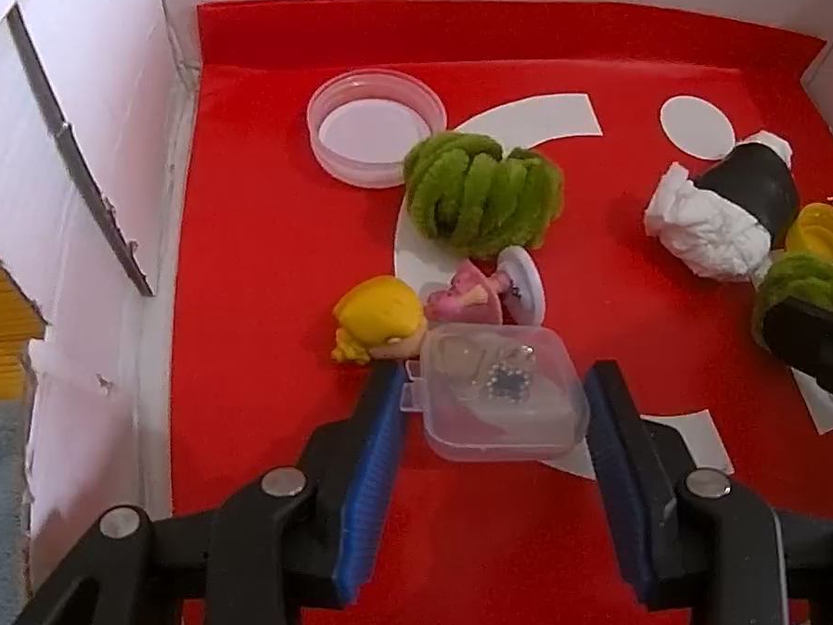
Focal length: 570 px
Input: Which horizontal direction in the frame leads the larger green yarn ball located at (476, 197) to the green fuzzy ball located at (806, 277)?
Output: right
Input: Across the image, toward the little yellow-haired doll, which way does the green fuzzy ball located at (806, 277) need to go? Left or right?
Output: left
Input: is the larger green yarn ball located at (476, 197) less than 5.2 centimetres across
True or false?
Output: true
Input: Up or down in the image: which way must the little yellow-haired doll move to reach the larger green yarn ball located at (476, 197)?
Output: up
